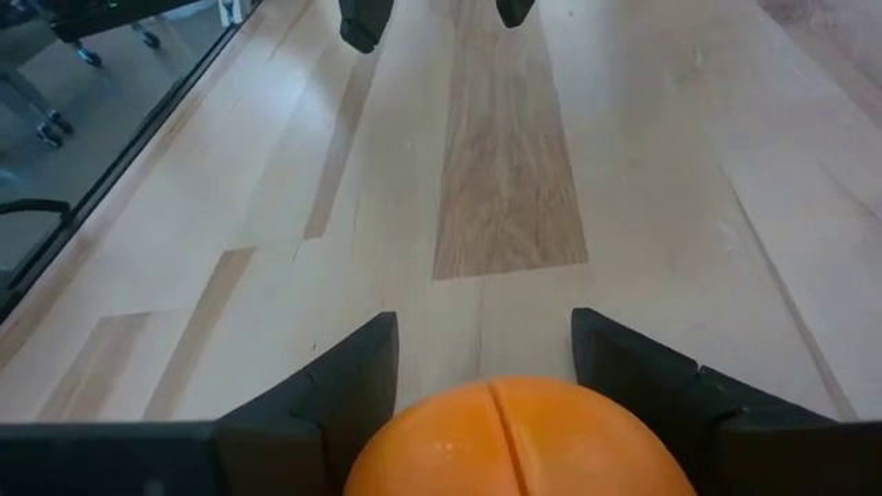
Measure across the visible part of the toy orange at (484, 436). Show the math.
Actual size ≈ 3.9 cm
Opposite edges: (375, 436), (653, 436)
Size in the image = 653 - 375 = 278 px
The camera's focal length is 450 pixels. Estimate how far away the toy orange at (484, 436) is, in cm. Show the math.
Depth = focal length × actual size / size in the image = 450 × 3.9 / 278 = 6.3 cm
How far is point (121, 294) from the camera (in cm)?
16.9
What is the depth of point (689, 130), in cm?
14.3
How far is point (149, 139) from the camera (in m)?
0.25
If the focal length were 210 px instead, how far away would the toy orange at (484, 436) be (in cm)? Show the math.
Depth = focal length × actual size / size in the image = 210 × 3.9 / 278 = 2.9 cm
